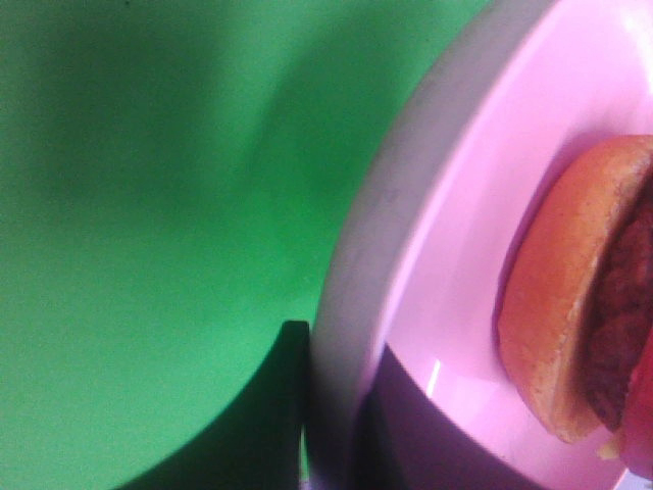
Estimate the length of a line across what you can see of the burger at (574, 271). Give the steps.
Real size ≈ 8.2 cm
Edges: (574, 160), (574, 441)
Apparent size = 441 − 160 = 281 px
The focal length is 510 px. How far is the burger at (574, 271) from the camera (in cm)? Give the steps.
Depth = focal length × real size ÷ apparent size = 510 × 8.2 ÷ 281 = 14.9 cm
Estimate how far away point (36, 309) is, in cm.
15.8
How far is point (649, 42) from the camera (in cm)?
14.8
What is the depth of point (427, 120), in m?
0.088
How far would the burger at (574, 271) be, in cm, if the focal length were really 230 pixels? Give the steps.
Depth = focal length × real size ÷ apparent size = 230 × 8.2 ÷ 281 = 6.7 cm
